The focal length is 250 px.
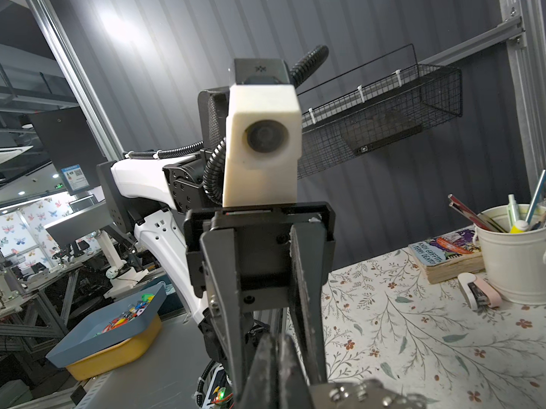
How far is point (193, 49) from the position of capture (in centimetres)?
64.0

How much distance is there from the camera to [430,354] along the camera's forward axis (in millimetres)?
368

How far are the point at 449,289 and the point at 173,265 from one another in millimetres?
500

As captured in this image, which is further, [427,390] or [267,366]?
[427,390]

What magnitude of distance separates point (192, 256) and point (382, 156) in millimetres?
614

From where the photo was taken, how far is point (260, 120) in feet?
0.378

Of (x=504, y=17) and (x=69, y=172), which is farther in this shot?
(x=69, y=172)

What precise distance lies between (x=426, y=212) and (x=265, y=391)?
0.750m

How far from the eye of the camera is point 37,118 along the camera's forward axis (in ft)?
2.334

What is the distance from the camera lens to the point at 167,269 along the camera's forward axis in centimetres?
44.7

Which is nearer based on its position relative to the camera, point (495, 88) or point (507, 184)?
point (495, 88)

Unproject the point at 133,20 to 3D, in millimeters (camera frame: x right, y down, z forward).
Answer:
(-350, -433, 639)

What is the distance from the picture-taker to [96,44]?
0.660 m

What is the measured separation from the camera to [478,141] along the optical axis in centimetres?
63.1

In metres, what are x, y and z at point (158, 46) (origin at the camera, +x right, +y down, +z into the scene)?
(-0.290, -0.376, 0.647)

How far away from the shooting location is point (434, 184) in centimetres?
66.4

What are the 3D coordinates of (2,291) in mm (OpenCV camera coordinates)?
(-2412, 728, 2306)

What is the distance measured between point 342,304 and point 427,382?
217mm

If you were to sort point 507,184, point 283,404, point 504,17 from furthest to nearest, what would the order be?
point 507,184
point 504,17
point 283,404

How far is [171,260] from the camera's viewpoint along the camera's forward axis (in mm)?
440

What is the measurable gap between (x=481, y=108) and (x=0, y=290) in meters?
3.511

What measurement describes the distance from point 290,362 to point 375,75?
0.675m

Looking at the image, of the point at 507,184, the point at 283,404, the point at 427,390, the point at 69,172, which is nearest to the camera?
the point at 283,404
